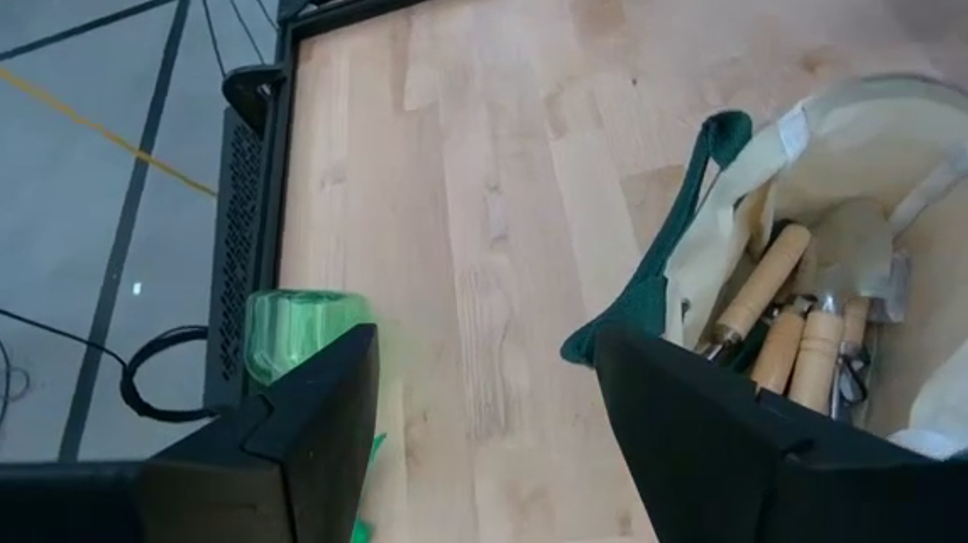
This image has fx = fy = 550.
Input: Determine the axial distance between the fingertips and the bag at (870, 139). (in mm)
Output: Around 185 mm forward.
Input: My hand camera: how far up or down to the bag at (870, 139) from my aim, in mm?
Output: Should be 11 mm up.
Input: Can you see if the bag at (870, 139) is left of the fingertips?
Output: no
